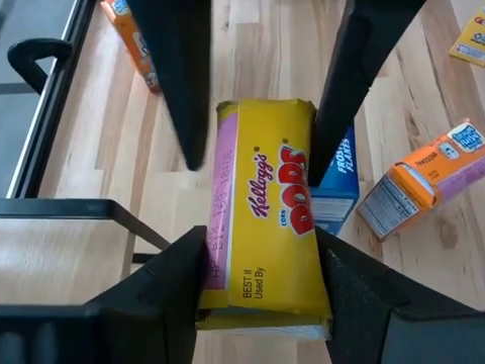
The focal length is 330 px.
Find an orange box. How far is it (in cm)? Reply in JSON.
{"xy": [432, 175], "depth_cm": 22.8}
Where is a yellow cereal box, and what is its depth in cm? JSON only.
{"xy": [264, 291], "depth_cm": 7.9}
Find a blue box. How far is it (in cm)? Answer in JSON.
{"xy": [333, 196], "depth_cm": 23.8}
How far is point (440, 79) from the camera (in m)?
0.41
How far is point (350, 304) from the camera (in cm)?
7.2
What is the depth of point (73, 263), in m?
0.21
